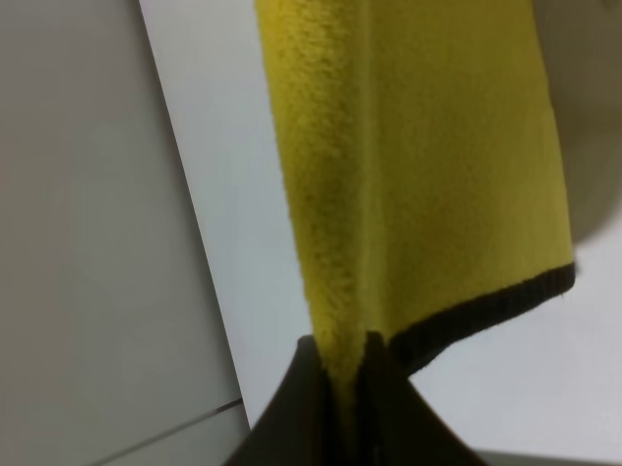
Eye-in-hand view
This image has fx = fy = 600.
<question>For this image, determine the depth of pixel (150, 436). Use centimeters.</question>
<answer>55.9 centimeters.</answer>
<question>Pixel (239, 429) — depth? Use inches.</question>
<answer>23.7 inches.</answer>
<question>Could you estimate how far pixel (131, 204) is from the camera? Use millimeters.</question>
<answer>559 millimeters.</answer>
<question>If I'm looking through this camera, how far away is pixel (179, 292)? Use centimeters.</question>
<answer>57.5 centimeters.</answer>
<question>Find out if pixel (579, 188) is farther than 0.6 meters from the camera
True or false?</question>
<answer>False.</answer>
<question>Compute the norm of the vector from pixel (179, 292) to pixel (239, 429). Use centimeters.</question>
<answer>15.2 centimeters.</answer>
